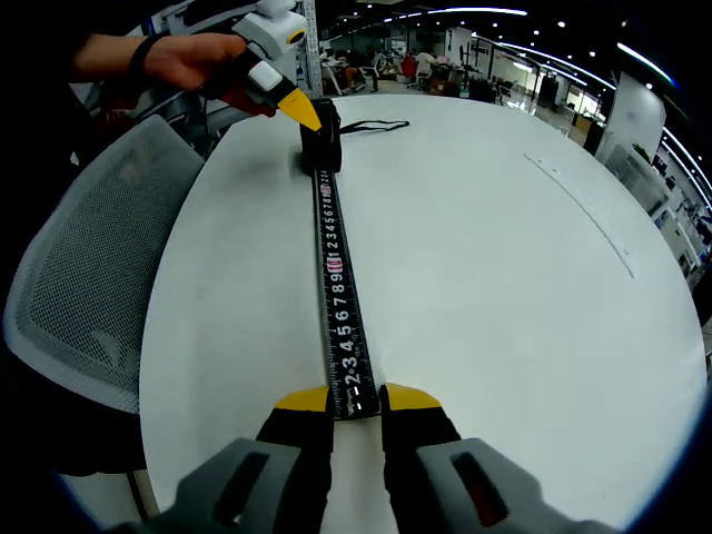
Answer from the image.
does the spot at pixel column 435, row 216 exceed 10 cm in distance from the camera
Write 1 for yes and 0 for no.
1

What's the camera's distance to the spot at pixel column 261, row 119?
From the lens, the spot at pixel column 261, row 119 is about 46.3 cm away.

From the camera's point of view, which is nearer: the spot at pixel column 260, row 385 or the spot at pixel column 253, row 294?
Depth-wise, of the spot at pixel column 260, row 385 and the spot at pixel column 253, row 294, the nearer is the spot at pixel column 260, row 385.

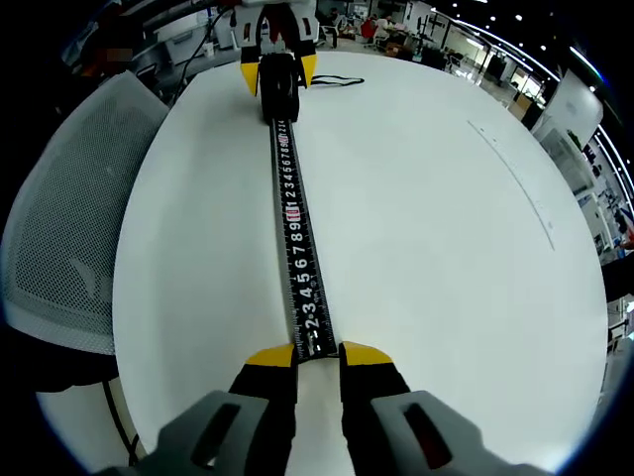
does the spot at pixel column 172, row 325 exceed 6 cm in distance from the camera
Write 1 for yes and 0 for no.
1

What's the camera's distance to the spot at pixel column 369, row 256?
From the lens, the spot at pixel column 369, row 256 is about 15.9 cm away.

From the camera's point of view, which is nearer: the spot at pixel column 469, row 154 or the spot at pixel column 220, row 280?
Depth-wise, of the spot at pixel column 469, row 154 and the spot at pixel column 220, row 280, the nearer is the spot at pixel column 220, row 280.

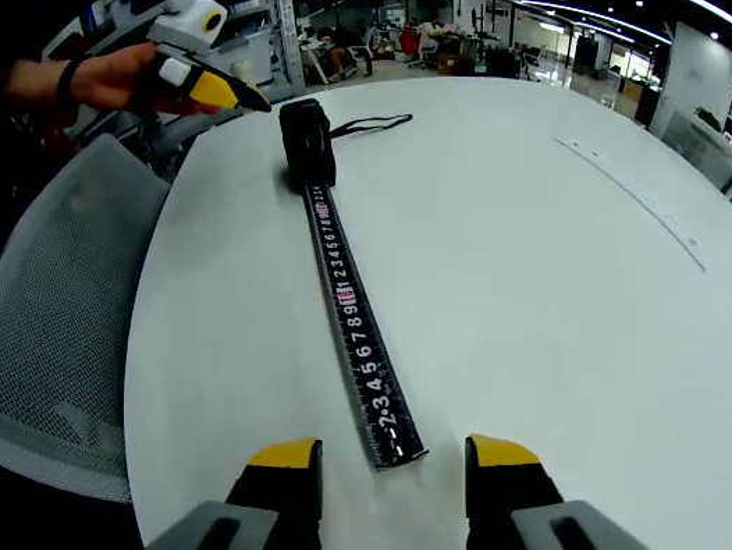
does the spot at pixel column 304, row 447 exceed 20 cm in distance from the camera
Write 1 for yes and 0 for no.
0

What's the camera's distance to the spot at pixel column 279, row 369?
From the lens, the spot at pixel column 279, row 369 is about 16.6 cm away.

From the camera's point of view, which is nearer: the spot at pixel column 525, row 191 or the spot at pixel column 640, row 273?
Depth-wise, of the spot at pixel column 525, row 191 and the spot at pixel column 640, row 273, the nearer is the spot at pixel column 640, row 273.

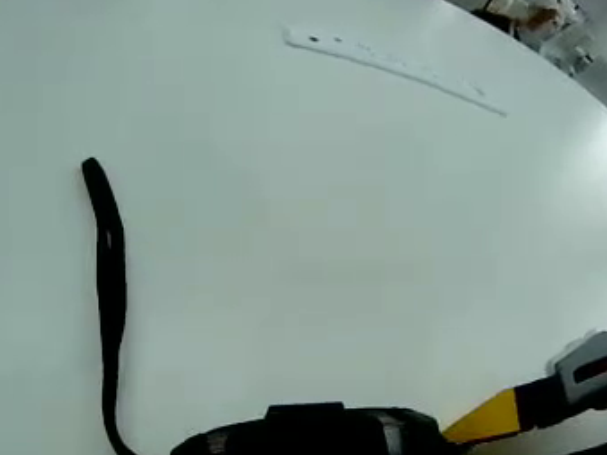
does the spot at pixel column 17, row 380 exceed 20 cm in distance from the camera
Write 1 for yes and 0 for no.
0

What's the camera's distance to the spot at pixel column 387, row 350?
From the lens, the spot at pixel column 387, row 350 is about 18.4 cm away.

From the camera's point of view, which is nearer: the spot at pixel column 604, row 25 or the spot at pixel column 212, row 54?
Depth-wise, of the spot at pixel column 604, row 25 and the spot at pixel column 212, row 54, the nearer is the spot at pixel column 212, row 54.

